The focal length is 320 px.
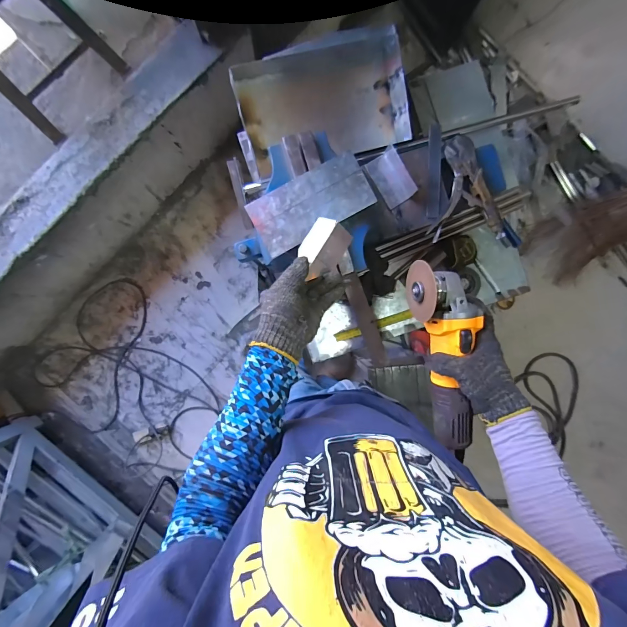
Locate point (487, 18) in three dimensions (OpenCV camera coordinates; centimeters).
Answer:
(65.0, -110.4, 118.4)

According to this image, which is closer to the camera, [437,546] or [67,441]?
[437,546]

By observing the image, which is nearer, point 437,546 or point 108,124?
point 437,546

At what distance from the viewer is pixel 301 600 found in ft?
0.647

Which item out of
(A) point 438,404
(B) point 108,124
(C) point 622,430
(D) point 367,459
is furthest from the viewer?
(C) point 622,430

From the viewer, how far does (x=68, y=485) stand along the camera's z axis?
112.2 cm

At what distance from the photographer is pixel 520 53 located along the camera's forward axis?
125.5cm

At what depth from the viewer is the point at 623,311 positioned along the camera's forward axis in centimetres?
141.0

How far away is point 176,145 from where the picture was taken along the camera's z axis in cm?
106.9

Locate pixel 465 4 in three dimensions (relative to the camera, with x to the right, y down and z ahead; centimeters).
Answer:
(55.7, -112.9, 115.7)

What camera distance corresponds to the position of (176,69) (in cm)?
90.3

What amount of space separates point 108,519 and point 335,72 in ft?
5.088

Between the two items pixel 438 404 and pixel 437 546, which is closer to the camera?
pixel 437 546

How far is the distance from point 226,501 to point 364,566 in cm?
17.7

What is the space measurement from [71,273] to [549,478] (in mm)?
1422

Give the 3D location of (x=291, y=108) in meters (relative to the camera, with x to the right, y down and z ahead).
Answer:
(-0.051, -0.476, 0.734)

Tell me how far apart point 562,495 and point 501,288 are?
57.8 cm

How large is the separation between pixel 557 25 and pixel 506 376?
145.1cm

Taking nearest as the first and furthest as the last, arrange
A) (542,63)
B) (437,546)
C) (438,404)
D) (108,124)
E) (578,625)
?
(578,625)
(437,546)
(438,404)
(108,124)
(542,63)

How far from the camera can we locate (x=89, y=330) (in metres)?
1.259

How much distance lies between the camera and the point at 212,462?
1.161ft

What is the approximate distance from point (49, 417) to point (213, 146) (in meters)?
1.226

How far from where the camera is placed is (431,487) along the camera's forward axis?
297 millimetres
